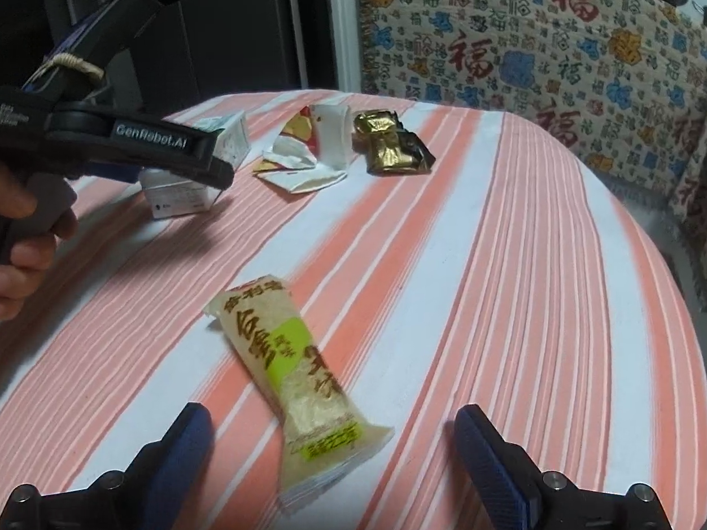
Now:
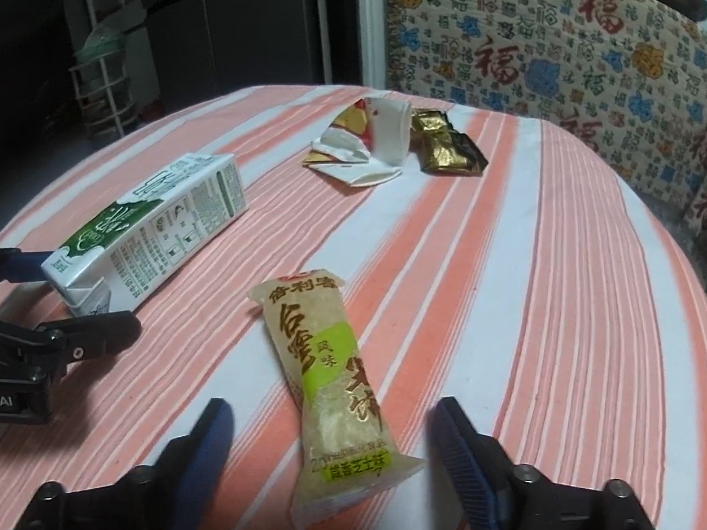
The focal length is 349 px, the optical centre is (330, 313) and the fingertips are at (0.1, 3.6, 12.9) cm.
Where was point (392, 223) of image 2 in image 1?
[328, 226]
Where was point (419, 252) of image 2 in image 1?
[351, 251]
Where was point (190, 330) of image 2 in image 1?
[138, 336]
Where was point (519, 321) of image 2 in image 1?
[446, 313]
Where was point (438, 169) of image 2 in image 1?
[383, 170]
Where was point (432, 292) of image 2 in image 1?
[359, 287]
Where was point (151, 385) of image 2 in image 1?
[103, 385]
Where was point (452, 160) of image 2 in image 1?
[397, 159]
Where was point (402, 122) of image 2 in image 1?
[343, 126]
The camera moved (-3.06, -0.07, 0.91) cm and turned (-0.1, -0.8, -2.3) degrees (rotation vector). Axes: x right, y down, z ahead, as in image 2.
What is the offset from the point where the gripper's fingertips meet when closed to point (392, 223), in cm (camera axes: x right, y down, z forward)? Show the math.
In image 1: (328, 226)
Lens distortion: small
With the camera's turn undone = (328, 226) rotated by (0.1, 0.8, 2.3) degrees = (336, 225)
Shift in x = 336 − 392 = -56 px
Pixels from centre = 336 − 330 = 6 px
Depth = (focal length × move right − pixels from centre × move ahead) ÷ shift = (349 × (-3.06) − 6 × 0.91) ÷ (-56) = (-1067.94 − 5.46) ÷ (-56) = -1073.4 ÷ (-56) = 19.2 cm
Right of the camera ≈ 3.6 cm
Down from the camera ≈ -5.2 cm
From the fingertips = (right, down, depth) − fingertips = (3.6, -5.2, 19.2) − (0.1, 3.6, 12.9) = (3.5, -8.8, 6.3) cm
Would the fingertips close on that exact spot? no
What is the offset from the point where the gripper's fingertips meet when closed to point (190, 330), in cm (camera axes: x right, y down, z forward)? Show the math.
In image 1: (138, 336)
Lens distortion: too large to triangulate
Estimated depth ≈ 14.5 cm
Right of the camera ≈ -6.1 cm
Down from the camera ≈ 0.8 cm
From the fingertips = (right, down, depth) − fingertips = (-6.1, 0.8, 14.5) − (0.1, 3.6, 12.9) = (-6.2, -2.8, 1.6) cm
Would the fingertips close on that exact spot? no
